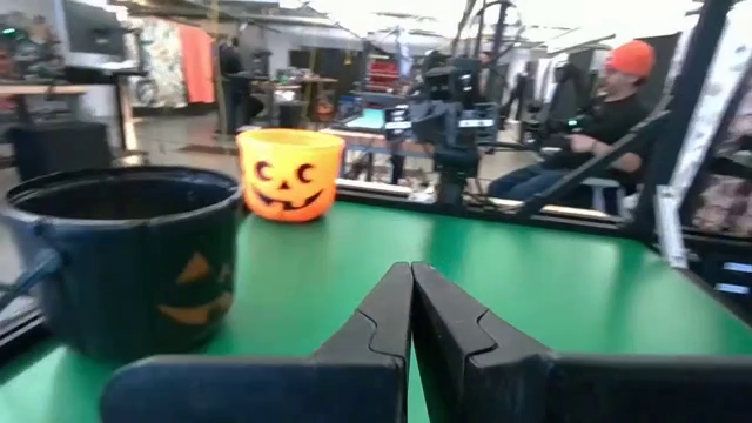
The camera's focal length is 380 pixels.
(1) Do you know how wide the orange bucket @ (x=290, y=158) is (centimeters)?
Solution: About 15.1 centimeters across.
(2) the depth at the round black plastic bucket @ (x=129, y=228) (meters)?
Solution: I'd estimate 0.249 meters.
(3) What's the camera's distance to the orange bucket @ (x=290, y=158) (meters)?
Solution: Its depth is about 0.580 meters.
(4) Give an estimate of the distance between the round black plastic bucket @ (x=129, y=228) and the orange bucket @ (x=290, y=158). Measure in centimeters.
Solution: Just about 34.6 centimeters.
